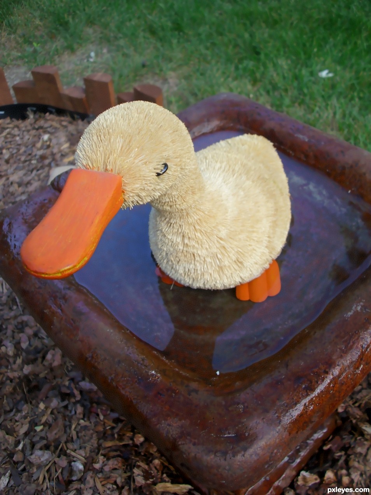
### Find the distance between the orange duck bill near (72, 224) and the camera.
49.2cm

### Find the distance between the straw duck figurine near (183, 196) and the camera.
56.8cm

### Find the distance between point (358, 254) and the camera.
66.7cm

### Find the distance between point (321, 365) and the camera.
52.7cm

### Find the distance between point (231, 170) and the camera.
65.6cm

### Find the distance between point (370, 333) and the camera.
54.3cm

